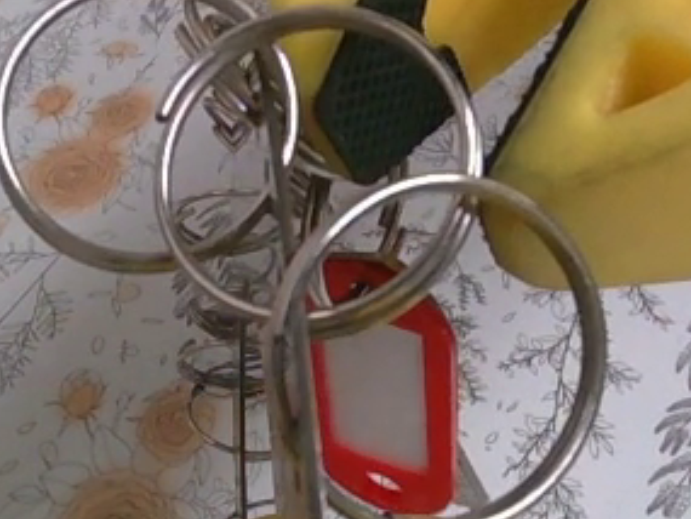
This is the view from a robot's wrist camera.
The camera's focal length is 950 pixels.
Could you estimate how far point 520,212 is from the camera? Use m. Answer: 0.06 m
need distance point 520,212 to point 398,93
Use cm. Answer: 2 cm
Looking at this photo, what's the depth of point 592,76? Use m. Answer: 0.06 m
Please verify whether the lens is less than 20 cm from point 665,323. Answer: no
